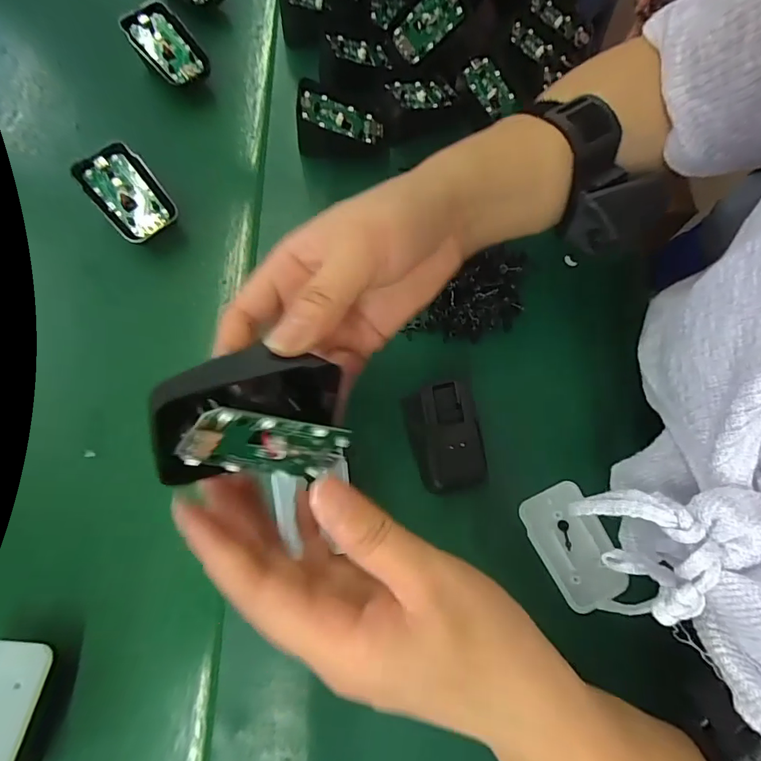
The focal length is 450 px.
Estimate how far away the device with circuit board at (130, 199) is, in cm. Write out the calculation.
Opposite edges: (96, 153), (158, 234)
Physical span ≈ 7.2 cm
Apparent span = √((158 − 96)² + (234 − 153)²) = 102 px
Distance from the camera = focal length × physical span / apparent span = 450 × 7.2 / 102 = 31.8 cm
